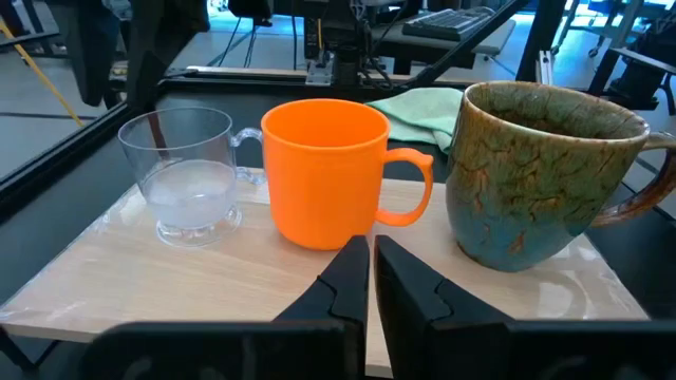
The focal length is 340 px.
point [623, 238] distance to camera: 0.326 m
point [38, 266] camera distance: 0.261 m
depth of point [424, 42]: 0.799 m
